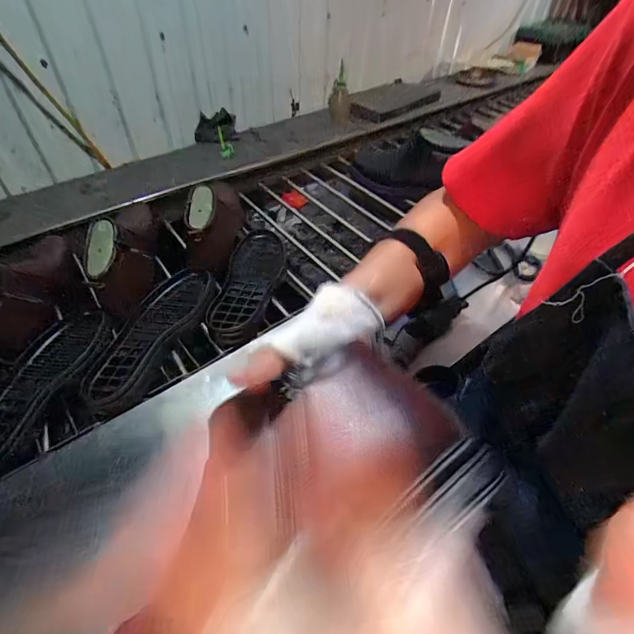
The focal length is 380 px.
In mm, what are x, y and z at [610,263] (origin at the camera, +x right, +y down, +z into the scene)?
(153, -28, 199)

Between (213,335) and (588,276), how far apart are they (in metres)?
0.502

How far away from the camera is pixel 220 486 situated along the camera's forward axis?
0.667 feet

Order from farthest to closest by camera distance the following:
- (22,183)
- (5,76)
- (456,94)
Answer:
(456,94), (22,183), (5,76)

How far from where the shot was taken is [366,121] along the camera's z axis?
1.058m

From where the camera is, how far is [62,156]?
2.997 feet

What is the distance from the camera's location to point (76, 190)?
2.985 ft

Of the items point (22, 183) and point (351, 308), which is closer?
point (351, 308)

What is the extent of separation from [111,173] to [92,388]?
61.0cm

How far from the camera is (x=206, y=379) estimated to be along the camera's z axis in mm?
540

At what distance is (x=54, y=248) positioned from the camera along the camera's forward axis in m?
0.742

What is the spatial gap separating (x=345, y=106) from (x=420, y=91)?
0.764 feet

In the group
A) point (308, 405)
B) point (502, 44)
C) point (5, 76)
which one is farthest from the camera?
point (502, 44)

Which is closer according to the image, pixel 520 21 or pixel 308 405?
pixel 308 405

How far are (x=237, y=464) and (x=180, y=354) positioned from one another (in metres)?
0.435

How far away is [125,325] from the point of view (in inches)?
24.51

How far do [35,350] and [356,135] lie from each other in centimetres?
90.1

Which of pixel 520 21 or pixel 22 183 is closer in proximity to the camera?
pixel 22 183

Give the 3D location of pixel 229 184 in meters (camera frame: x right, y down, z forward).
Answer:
(-0.208, -0.316, 0.905)

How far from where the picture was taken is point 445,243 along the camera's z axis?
0.392 meters

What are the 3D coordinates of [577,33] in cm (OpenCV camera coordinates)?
(102.4, -111.5, 150.1)

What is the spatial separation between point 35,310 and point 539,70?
1723mm

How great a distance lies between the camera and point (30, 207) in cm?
86.8
